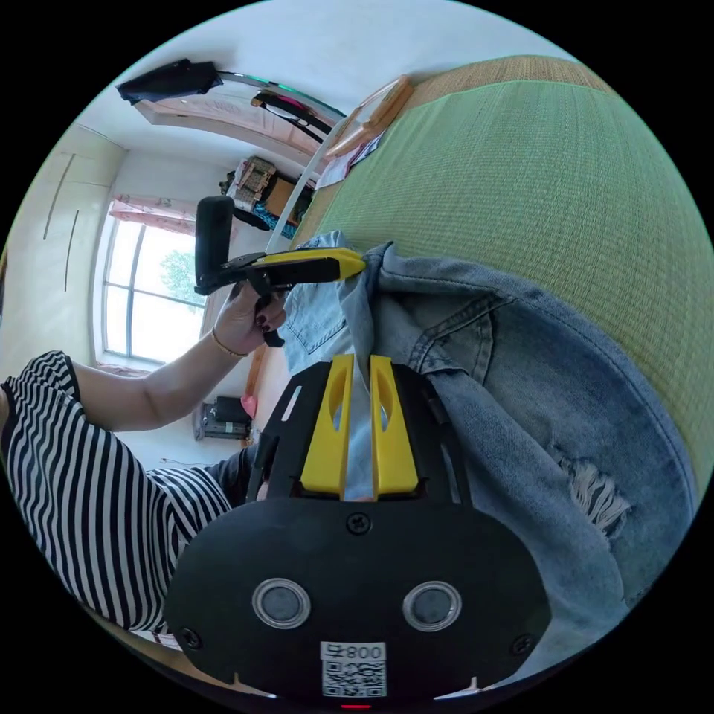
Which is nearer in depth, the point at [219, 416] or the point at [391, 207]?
The point at [391, 207] is in front.
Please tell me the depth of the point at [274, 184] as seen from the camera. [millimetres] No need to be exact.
I'd estimate 2215 mm.
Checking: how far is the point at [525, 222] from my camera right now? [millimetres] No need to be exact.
Maybe 185 mm.
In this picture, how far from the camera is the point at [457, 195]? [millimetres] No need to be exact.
Approximately 276 mm.
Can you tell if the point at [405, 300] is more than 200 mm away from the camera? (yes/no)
yes
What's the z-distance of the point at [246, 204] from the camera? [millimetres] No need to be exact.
Depth: 2204 mm.
